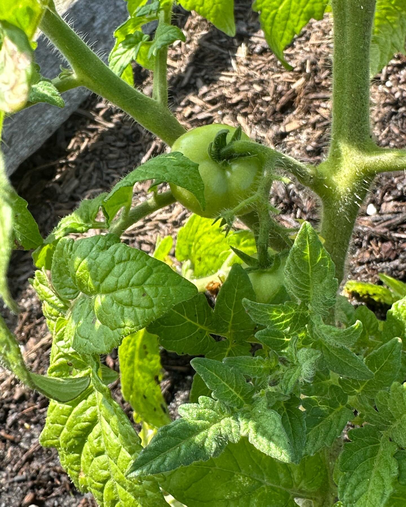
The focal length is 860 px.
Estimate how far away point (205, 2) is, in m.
0.495
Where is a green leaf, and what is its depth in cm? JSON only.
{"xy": [114, 291], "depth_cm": 37.7}
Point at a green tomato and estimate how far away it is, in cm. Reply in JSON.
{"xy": [216, 173], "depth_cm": 41.6}
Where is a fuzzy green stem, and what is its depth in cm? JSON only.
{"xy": [109, 81], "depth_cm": 43.3}
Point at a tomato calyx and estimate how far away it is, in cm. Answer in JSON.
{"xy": [223, 144], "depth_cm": 41.2}
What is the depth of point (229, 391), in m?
0.360
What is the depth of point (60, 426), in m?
0.455
